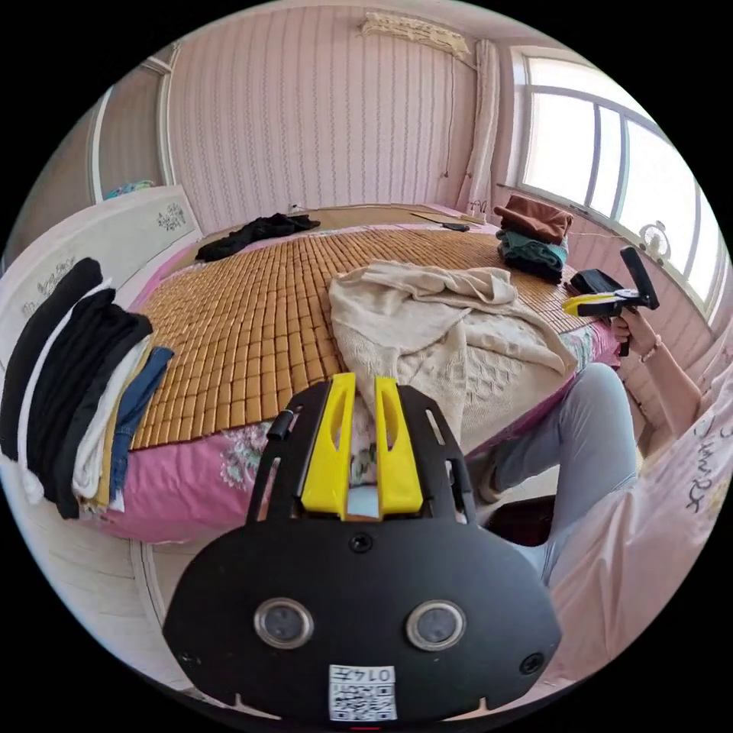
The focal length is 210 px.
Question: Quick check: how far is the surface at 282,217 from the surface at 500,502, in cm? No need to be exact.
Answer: 180 cm

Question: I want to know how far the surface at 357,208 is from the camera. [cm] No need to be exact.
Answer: 159 cm

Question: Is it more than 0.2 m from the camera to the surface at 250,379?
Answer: Yes

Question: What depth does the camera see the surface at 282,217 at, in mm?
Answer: 981 mm

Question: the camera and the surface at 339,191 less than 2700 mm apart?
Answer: Yes

